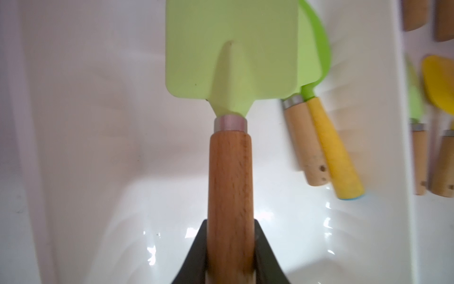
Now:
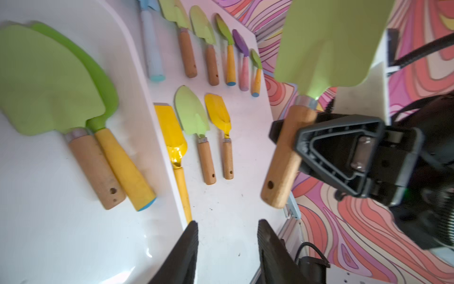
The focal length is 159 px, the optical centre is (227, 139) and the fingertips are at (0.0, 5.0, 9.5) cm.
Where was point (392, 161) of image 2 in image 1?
out of view
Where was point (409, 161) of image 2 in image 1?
out of view
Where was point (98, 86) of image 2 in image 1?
[318, 46]
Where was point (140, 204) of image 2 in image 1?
[350, 193]
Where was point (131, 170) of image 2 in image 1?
[342, 150]
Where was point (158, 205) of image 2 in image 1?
[362, 201]
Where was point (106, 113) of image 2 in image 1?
[320, 79]
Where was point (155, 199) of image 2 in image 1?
[365, 193]
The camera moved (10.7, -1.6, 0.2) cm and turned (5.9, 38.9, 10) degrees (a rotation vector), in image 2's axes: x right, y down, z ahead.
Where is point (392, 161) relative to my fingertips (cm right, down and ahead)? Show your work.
In image 1: out of view, so can't triangulate
Estimated depth ~ 13.9 cm
Right of the camera = (x - centre x) * depth / focal length = (392 - 227) * 13.9 / 159 = 14.4 cm
Down from the camera = (y - centre y) * depth / focal length = (161 - 139) * 13.9 / 159 = 1.9 cm
Offset = (right, down, depth) - fingertips = (14.4, 1.9, 13.9) - (0.0, 5.0, 9.5) = (14.4, -3.1, 4.4) cm
Is that point where the fingertips would close? no
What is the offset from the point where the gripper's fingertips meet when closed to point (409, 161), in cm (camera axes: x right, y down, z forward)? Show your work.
In image 1: out of view, so can't triangulate
Estimated depth ~ 13.4 cm
Right of the camera ~ 15.5 cm
Down from the camera ~ 1.7 cm
Offset = (right, down, depth) - fingertips = (15.5, 1.7, 13.4) - (0.0, 5.0, 9.5) = (15.5, -3.3, 3.9) cm
Is that point where the fingertips would close? no
